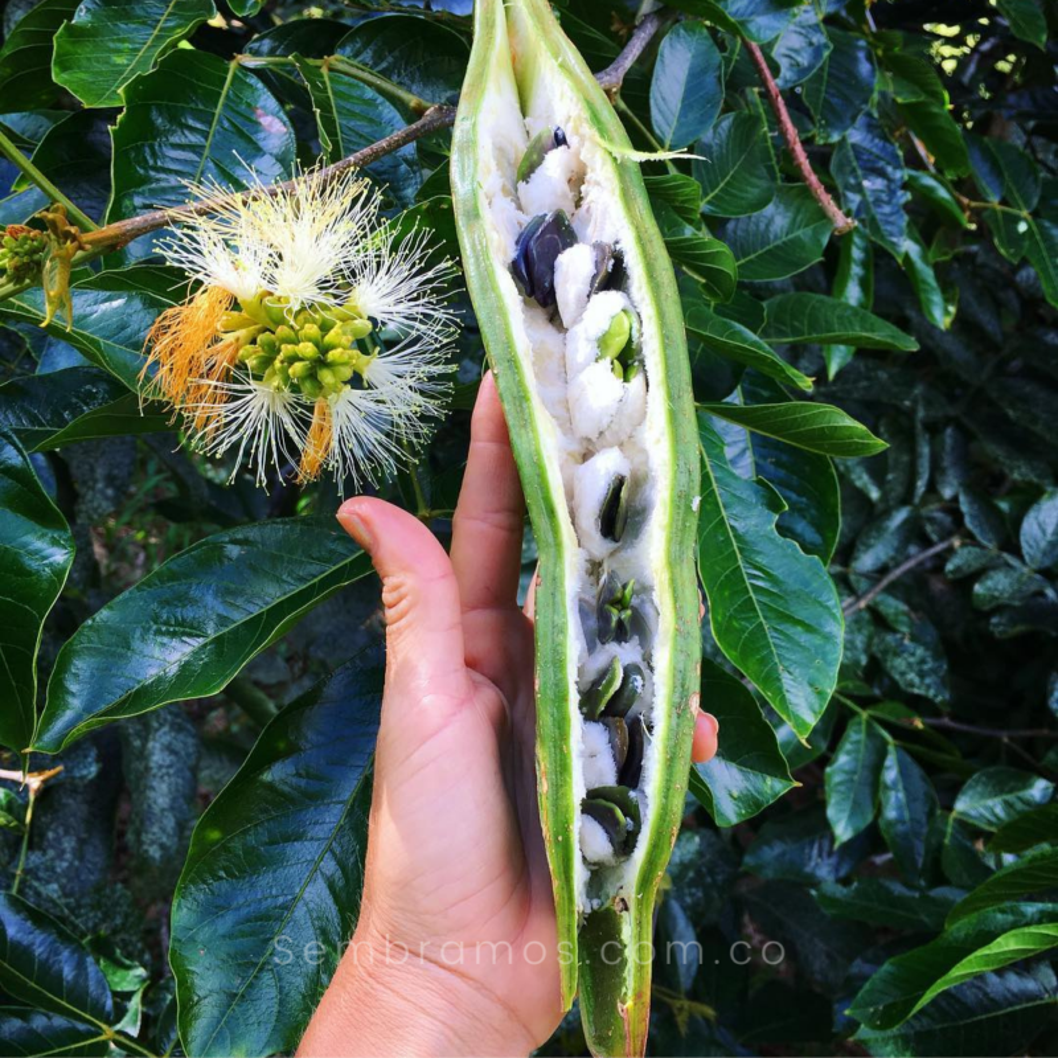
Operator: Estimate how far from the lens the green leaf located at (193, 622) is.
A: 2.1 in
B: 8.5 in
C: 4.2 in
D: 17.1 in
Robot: D: 17.1 in
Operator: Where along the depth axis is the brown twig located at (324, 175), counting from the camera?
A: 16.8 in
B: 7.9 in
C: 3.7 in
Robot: A: 16.8 in
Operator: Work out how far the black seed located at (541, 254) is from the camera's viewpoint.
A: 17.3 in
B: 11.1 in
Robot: A: 17.3 in
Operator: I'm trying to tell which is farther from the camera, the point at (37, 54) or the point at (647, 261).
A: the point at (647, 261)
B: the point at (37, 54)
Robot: B: the point at (37, 54)
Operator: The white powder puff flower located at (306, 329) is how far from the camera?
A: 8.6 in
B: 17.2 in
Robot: B: 17.2 in
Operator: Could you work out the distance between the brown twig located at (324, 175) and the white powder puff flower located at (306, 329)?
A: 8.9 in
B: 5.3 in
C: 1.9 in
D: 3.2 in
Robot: C: 1.9 in
